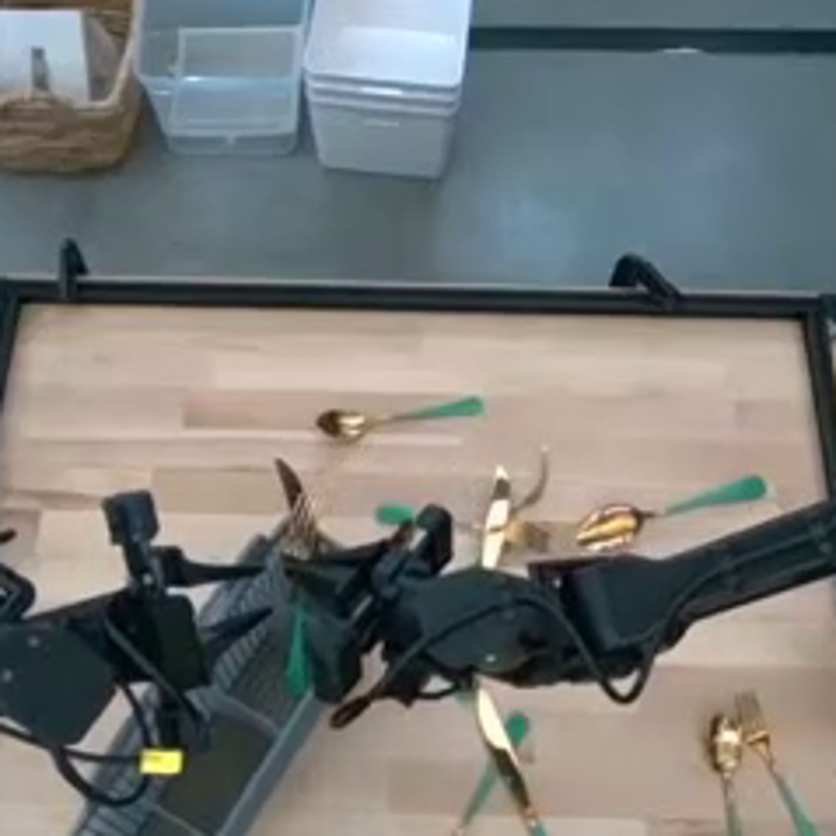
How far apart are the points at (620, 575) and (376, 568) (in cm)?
18.7
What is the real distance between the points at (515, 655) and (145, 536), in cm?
25.2
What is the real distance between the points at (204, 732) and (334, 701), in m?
0.089
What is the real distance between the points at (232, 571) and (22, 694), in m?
0.194
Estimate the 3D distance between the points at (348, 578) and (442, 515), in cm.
10.2
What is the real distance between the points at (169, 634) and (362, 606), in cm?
17.1
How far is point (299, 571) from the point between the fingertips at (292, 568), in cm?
1.8
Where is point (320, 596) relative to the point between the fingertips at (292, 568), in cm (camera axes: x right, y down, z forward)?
2.3, 1.9, -2.3
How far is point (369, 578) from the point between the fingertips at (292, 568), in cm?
6.5
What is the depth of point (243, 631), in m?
0.782
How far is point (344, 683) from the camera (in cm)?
75.9
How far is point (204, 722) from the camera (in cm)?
74.5
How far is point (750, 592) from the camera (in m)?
0.706
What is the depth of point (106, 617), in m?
0.711
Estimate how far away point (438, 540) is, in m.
0.848
